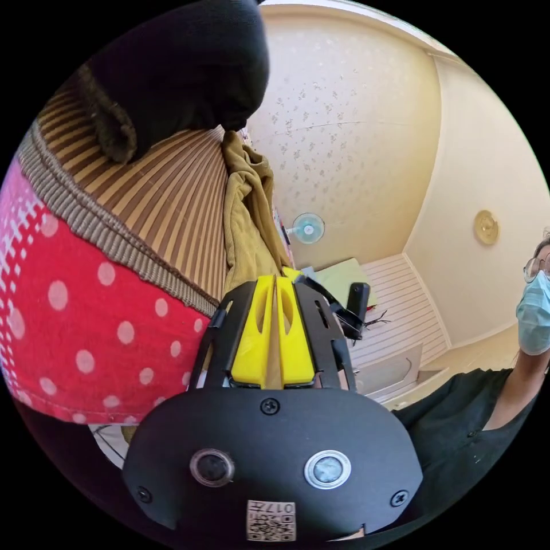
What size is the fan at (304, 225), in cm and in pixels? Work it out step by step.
Actual span ≈ 38.4 cm
Endpoints: (295, 218), (319, 238)
Span in pixels = √((319 − 295)² + (238 − 218)²) = 31 px
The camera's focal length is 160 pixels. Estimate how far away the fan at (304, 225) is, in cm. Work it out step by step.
Distance = focal length × actual span / span in pixels = 160 × 38.4 / 31 = 198.2 cm
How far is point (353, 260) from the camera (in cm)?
294.8
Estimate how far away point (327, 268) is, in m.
3.019
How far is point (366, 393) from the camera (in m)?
2.012
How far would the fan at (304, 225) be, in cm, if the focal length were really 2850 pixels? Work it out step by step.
Distance = focal length × actual span / span in pixels = 2850 × 38.4 / 31 = 3530.3 cm
